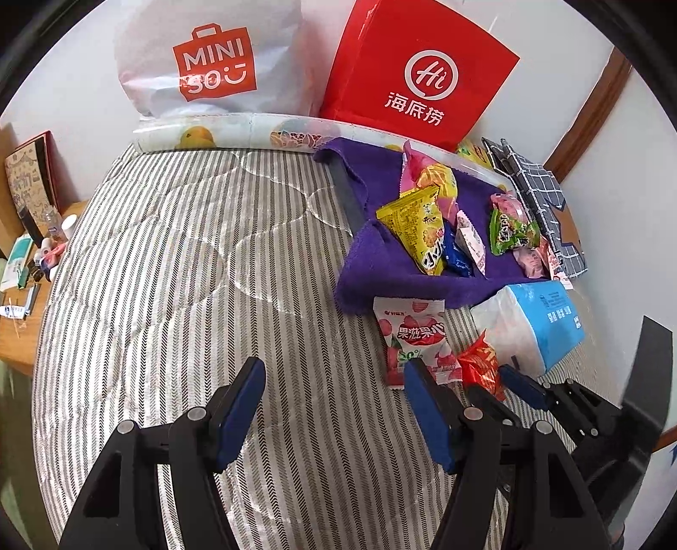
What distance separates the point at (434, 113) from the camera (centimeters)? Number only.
33.1
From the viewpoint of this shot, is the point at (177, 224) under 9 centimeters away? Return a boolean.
false
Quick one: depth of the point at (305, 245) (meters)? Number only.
0.225
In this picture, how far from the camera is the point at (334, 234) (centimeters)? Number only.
24.2
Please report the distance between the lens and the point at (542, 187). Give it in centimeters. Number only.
47.4
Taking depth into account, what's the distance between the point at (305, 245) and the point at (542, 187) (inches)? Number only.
24.4
